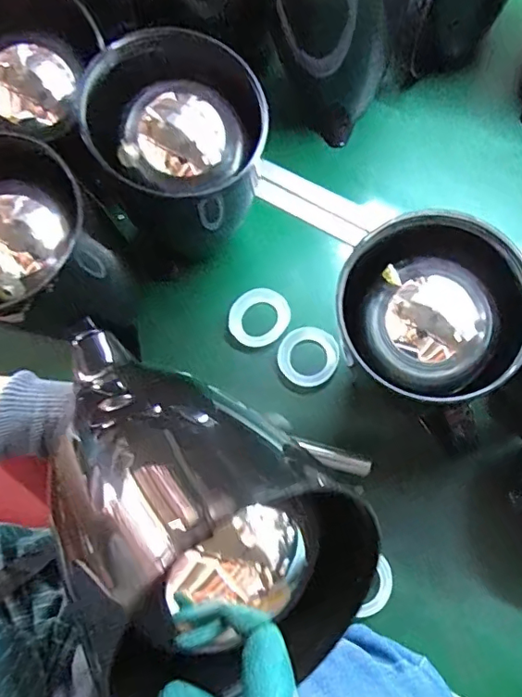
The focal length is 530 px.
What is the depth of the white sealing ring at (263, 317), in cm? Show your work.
Edge pixels: (227, 319), (291, 319)
True size ~ 6.4 cm
Size in pixels = 291 - 227 = 64 px
Depth = focal length * true size / size in pixels = 530 * 6.4 / 64 = 53.0 cm
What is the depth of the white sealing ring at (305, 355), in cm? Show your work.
Edge pixels: (307, 326), (307, 391)
True size ~ 6.4 cm
Size in pixels = 391 - 326 = 65 px
Depth = focal length * true size / size in pixels = 530 * 6.4 / 65 = 52.2 cm
